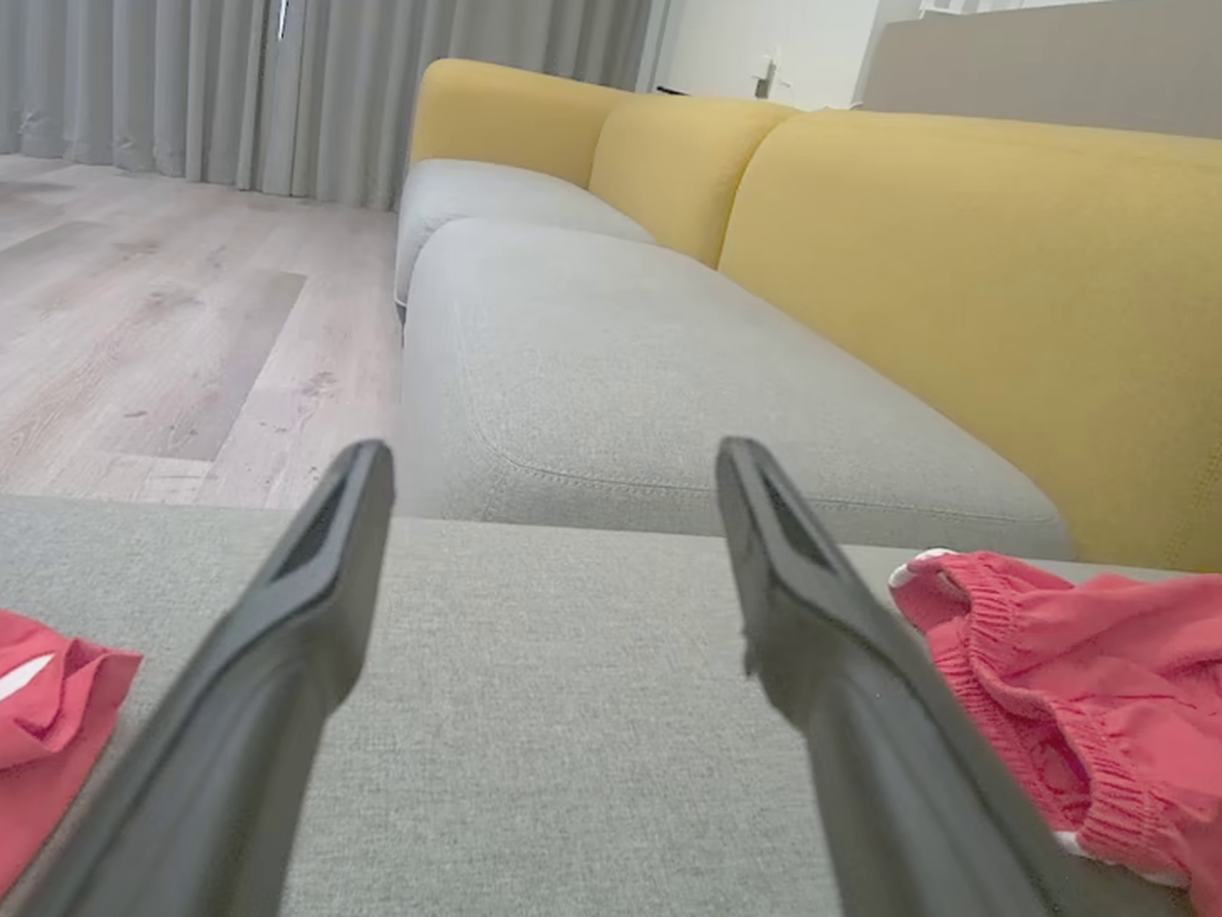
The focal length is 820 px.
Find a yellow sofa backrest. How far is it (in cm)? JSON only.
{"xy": [1207, 319], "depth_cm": 67.0}
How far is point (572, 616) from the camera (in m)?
0.35
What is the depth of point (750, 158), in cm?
160.8
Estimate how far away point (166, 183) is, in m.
3.12
